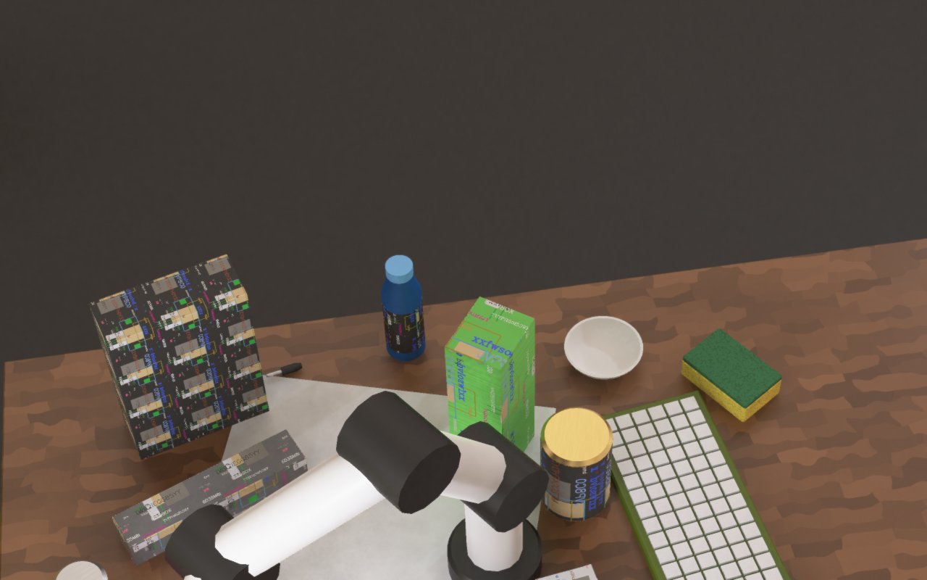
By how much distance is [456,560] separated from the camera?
1801mm

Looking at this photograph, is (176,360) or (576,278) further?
(576,278)

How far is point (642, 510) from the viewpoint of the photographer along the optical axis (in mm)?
1855

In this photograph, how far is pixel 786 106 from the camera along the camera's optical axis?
323.4 centimetres

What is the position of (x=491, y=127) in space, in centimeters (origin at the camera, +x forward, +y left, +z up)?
(322.0, -5.1, 29.5)

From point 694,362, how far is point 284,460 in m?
0.463

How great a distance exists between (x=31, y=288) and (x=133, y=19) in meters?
0.684

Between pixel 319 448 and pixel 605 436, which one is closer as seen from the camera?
pixel 605 436

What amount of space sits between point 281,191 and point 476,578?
57.67 inches

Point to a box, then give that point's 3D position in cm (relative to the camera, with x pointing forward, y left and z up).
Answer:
[492,372], at (175.2, -2.9, -8.1)

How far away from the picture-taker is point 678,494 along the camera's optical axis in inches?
73.47

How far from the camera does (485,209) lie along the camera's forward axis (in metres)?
3.092

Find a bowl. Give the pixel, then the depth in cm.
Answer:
[603, 347], 201.1 cm

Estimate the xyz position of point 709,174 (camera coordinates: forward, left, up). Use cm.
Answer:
(313.0, -43.5, 20.4)

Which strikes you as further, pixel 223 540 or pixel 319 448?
pixel 319 448

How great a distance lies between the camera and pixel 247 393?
193.1cm

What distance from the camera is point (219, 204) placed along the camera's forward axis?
3118 mm

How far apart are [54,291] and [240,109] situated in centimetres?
51.5

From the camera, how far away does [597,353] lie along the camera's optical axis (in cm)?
200.6
